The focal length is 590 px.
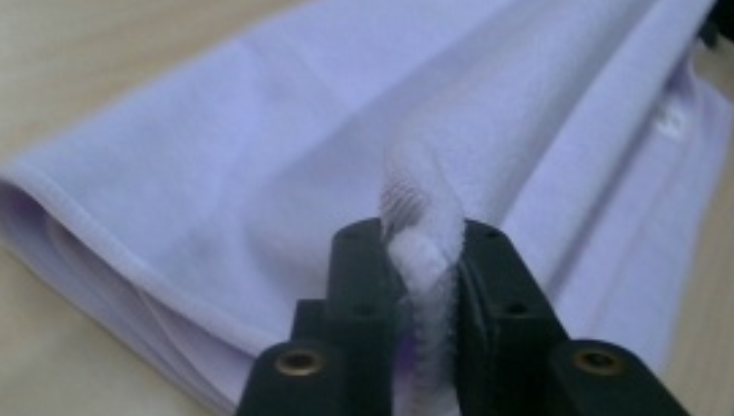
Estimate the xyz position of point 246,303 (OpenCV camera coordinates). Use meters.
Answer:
(-0.037, 0.029, 0.179)

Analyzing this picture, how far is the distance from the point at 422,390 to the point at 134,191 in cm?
12.7

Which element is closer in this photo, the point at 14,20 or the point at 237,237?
the point at 237,237

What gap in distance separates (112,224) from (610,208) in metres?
0.212

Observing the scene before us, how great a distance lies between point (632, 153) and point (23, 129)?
277 millimetres

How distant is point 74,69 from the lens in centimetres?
23.0

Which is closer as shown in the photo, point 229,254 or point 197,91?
point 229,254

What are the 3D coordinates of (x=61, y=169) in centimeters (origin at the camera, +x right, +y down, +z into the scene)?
(-8.9, -1.1, 16.9)

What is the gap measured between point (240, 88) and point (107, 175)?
0.075 m

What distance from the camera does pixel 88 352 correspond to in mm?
161

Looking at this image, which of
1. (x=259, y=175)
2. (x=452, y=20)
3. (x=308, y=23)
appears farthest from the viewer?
(x=452, y=20)

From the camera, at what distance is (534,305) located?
0.075 m

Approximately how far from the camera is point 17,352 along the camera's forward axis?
155mm

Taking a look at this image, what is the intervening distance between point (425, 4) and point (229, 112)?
0.145 m

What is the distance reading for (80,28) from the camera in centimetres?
24.6

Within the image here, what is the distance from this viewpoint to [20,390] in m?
0.149

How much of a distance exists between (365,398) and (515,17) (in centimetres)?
30.5

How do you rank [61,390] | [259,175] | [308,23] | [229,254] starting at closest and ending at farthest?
[61,390] → [229,254] → [259,175] → [308,23]

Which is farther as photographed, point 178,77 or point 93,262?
point 178,77

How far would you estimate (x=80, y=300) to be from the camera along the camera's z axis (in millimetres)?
167

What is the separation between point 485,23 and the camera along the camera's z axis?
1.064 ft

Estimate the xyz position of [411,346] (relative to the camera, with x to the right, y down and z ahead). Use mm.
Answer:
(7, 22, 92)

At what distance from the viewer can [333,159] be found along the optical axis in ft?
0.753
